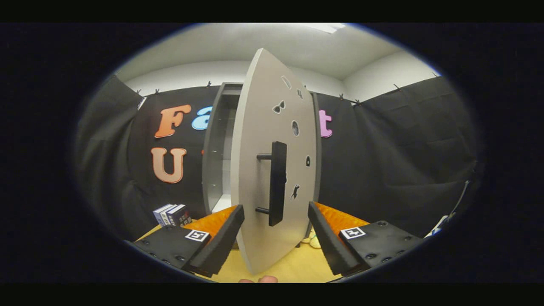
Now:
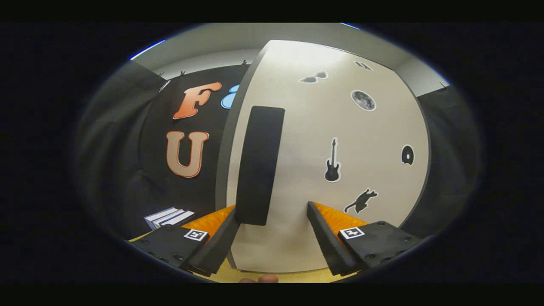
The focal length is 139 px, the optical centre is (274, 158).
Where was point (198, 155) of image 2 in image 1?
[179, 166]
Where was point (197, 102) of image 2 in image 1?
[173, 123]
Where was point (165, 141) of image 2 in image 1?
[151, 155]
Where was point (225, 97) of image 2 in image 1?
[194, 119]
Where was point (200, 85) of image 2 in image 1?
[174, 106]
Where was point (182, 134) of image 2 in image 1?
[164, 150]
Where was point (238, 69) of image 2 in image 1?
[204, 91]
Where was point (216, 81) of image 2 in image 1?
[187, 103]
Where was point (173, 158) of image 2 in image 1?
[159, 169]
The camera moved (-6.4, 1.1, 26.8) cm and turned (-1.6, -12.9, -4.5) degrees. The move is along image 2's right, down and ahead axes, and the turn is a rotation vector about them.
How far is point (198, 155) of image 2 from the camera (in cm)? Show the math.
In image 1: (179, 166)
Lens distortion: too large to triangulate
Estimated depth ≈ 68.5 cm
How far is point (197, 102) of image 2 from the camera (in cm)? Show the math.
In image 1: (173, 123)
Lens distortion: too large to triangulate
Estimated depth ≈ 73.5 cm
